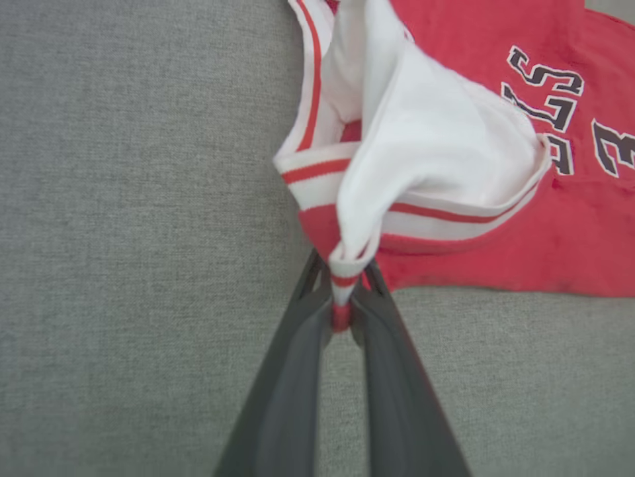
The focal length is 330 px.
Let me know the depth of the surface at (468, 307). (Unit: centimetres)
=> The estimated depth of the surface at (468, 307) from the camera is 16.8cm.
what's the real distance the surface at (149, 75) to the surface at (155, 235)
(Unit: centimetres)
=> In the real scene, the surface at (149, 75) and the surface at (155, 235) are separated by 7.7cm, point to point.
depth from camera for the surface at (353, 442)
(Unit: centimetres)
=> By my estimate, the surface at (353, 442) is 14.7cm from the camera.
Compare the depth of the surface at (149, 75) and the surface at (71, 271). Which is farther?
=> Checking the surface at (149, 75) against the surface at (71, 271), the farther from the camera turns out to be the surface at (149, 75).
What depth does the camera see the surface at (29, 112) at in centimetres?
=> The surface at (29, 112) has a depth from the camera of 13.6cm.
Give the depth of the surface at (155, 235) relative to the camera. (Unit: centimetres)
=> The camera's distance to the surface at (155, 235) comes out to 13.9cm.
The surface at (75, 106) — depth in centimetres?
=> The z-distance from the camera to the surface at (75, 106) is 14.1cm.
